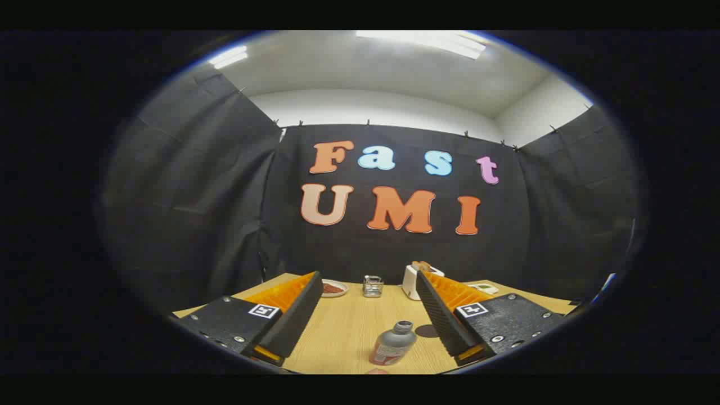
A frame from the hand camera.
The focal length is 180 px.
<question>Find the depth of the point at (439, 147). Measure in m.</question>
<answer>1.107 m</answer>
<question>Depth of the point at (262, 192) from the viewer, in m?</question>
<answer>1.051 m</answer>
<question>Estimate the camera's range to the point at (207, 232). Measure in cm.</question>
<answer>68.5 cm</answer>
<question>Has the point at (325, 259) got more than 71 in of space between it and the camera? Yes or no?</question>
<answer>no</answer>
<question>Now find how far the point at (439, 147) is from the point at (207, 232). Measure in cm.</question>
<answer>151.3 cm</answer>
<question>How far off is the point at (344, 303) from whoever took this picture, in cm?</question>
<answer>61.4 cm</answer>
